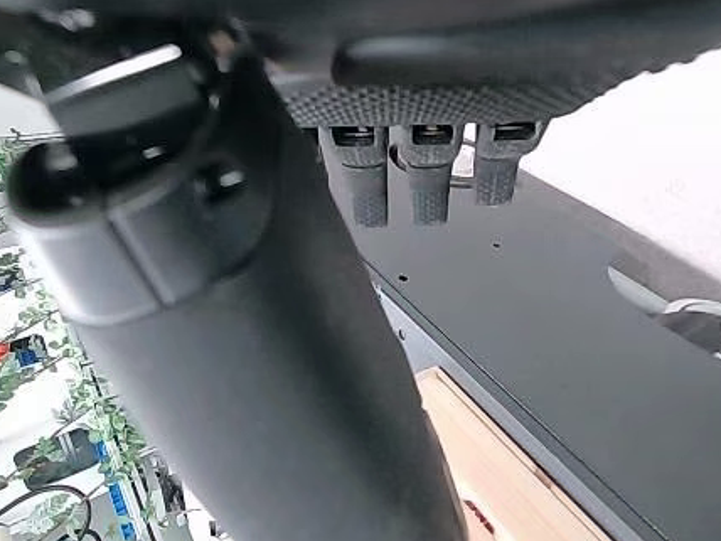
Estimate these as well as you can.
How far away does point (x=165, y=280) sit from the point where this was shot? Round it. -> Around 5cm.
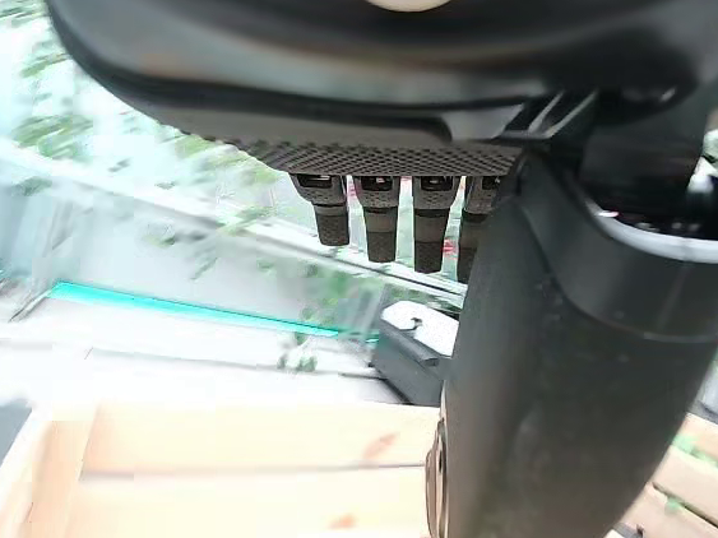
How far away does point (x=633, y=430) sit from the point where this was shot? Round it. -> Around 5cm.
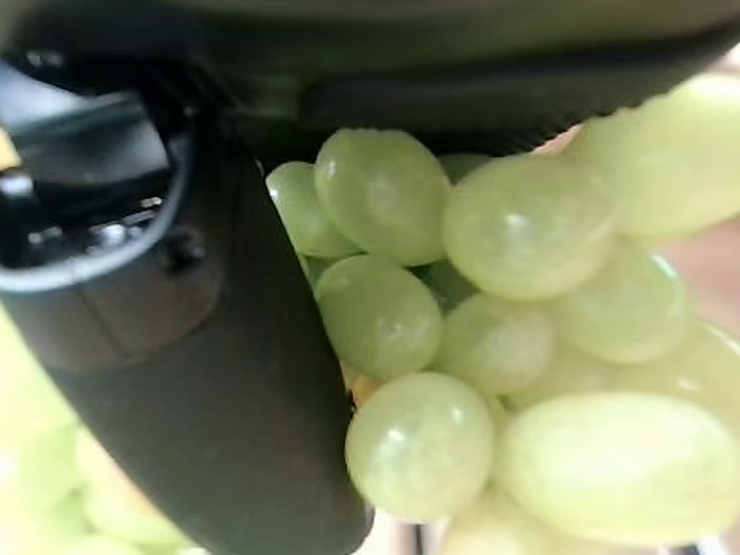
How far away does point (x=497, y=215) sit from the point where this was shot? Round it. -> Around 7cm.
